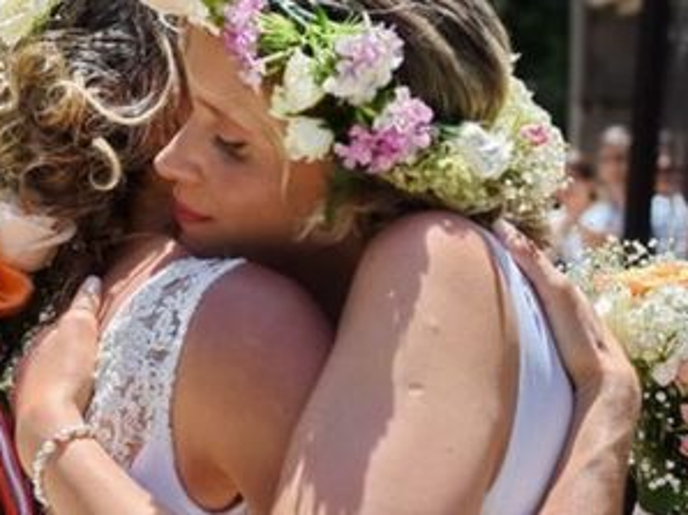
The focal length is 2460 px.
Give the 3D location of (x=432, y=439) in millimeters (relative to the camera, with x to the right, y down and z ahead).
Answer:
(73, 150, 2042)

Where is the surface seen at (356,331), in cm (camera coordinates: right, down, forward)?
(1, 6, 208)

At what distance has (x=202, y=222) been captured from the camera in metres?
2.31

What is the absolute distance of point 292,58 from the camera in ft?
7.32

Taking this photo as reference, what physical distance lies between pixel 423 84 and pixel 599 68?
56.4 ft

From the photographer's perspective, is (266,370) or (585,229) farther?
(585,229)

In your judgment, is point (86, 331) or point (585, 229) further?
point (585, 229)

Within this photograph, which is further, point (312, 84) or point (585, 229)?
point (585, 229)

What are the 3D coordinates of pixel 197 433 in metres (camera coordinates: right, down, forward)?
(-0.13, 0.15, 2.16)

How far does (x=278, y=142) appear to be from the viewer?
2292 millimetres

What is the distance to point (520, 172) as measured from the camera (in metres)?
2.36

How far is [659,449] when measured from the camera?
2.80 m

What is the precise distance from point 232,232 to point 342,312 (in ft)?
0.53

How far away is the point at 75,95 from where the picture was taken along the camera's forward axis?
2.55 meters

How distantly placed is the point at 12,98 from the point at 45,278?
195 millimetres

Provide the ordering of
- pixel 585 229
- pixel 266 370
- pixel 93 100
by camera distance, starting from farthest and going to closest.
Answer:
1. pixel 585 229
2. pixel 93 100
3. pixel 266 370

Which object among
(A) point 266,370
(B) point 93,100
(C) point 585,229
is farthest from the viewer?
(C) point 585,229

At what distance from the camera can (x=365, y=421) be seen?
2.04m

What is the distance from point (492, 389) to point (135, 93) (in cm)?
68

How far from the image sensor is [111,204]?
259cm

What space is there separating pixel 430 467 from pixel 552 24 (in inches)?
1367

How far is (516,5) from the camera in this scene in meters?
36.2

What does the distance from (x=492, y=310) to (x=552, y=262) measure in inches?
14.4
